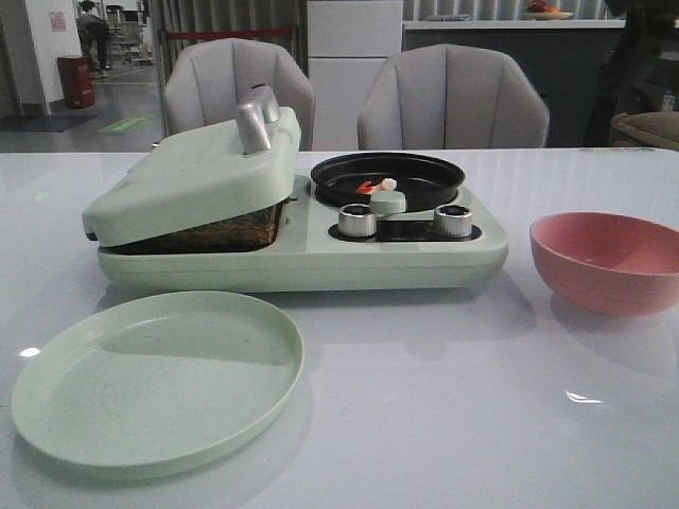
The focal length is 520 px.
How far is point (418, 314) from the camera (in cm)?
45.2
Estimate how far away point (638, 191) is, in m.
0.758
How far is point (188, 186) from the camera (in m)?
0.407
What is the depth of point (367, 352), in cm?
40.2
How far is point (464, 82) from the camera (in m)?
1.403
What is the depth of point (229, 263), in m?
0.421
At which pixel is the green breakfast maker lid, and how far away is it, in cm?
(207, 178), 40.6 cm
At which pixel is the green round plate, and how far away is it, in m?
(168, 384), 0.353 m
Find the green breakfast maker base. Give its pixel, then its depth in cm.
(310, 253), 42.7 cm
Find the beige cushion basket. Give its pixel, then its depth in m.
(647, 128), 1.605 m
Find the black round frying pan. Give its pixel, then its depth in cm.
(428, 182), 61.2 cm
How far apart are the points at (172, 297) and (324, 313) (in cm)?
12.8
